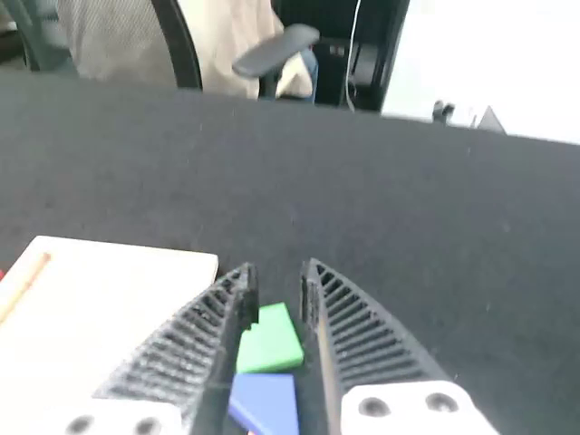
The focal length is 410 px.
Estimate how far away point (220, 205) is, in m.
0.302
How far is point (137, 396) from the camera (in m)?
0.081
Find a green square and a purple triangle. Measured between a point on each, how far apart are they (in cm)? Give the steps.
Green square: pixel (269, 340), depth ≈ 21.7 cm
Purple triangle: pixel (265, 403), depth ≈ 19.0 cm
Gap in the image plane ≈ 2.1 cm
Depth gap = 21.7 − 19.0 = 2.7 cm
Straight-line distance = √(gap in the image plane² + depth gap²) = √(2.1² + 2.7²) = 3.4 cm
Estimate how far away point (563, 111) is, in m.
0.888
